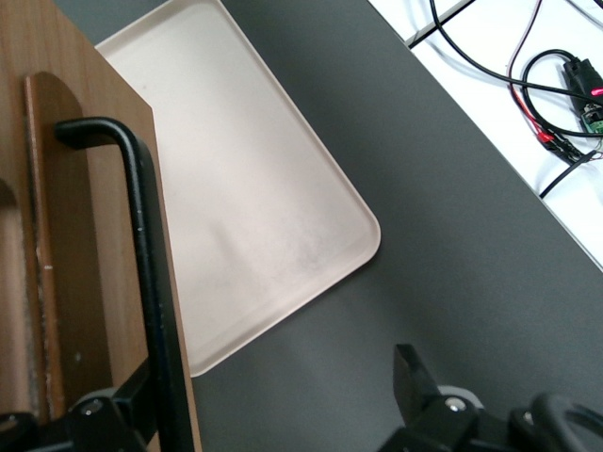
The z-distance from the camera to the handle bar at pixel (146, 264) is 11.8 centimetres.
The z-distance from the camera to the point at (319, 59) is 42.0 centimetres.
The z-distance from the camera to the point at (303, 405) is 37.1 centimetres.
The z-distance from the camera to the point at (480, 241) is 38.6 centimetres.
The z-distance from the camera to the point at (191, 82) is 42.1 centimetres.
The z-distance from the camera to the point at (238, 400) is 37.4 centimetres.
